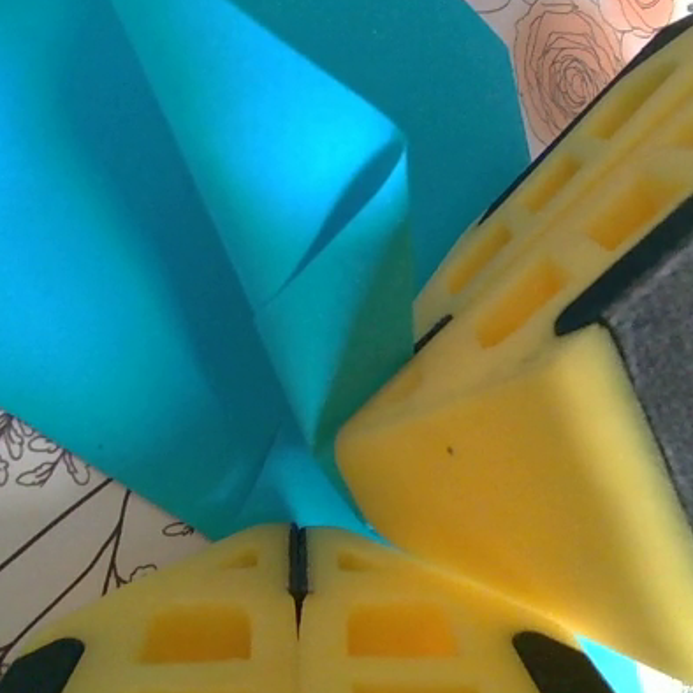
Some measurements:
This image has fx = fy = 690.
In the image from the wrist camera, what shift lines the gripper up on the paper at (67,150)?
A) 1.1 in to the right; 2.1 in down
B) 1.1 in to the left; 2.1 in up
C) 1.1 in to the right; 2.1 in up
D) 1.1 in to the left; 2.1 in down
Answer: B
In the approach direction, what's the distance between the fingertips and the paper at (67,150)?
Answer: 0.7 in
